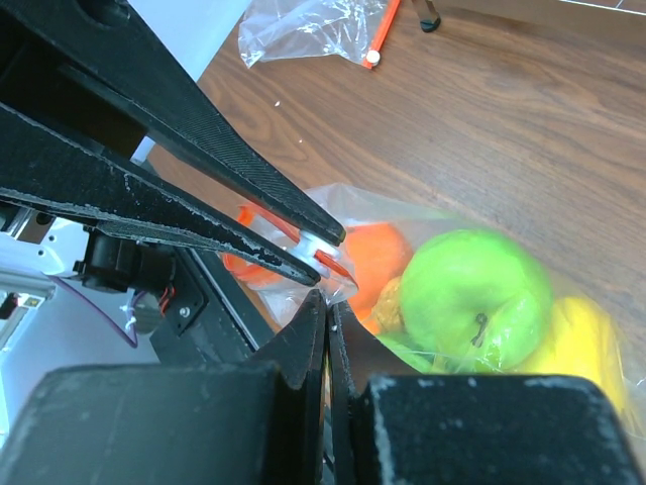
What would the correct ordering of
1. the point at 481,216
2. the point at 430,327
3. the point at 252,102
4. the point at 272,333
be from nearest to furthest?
1. the point at 430,327
2. the point at 481,216
3. the point at 272,333
4. the point at 252,102

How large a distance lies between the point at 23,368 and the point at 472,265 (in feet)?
2.96

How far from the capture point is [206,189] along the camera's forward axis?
609mm

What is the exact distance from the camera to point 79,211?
8.6cm

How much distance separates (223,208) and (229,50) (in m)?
0.30

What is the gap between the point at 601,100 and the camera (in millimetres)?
343

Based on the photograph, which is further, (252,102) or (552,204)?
(252,102)

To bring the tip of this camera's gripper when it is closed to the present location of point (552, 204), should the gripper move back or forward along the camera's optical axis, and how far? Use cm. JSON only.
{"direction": "forward", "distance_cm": 19.3}

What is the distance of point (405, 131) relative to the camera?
1.450ft

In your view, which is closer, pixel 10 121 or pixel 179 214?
pixel 10 121

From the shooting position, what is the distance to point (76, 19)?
76mm

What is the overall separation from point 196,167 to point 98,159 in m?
0.03

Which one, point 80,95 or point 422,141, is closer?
point 80,95

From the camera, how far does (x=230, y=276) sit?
533 mm

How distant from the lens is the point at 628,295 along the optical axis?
298 millimetres

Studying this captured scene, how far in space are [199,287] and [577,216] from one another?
448 millimetres

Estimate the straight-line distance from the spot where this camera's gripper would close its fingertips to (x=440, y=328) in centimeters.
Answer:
8.2

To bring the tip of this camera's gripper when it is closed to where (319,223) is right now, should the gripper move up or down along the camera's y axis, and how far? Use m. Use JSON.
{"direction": "up", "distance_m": 0.025}

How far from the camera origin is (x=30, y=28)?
73mm

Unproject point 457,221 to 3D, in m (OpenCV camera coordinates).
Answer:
(0.122, -0.026, 0.384)

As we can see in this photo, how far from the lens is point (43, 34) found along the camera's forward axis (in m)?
0.07

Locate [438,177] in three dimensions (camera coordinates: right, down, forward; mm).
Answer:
(110, -73, 407)

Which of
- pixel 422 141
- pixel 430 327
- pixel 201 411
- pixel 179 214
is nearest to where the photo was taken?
pixel 201 411

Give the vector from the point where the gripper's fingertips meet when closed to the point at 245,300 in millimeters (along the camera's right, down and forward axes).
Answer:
(-108, 48, 358)

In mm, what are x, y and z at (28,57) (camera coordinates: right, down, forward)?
(-71, -45, 92)

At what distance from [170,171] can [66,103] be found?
617mm

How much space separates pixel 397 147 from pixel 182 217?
379 millimetres
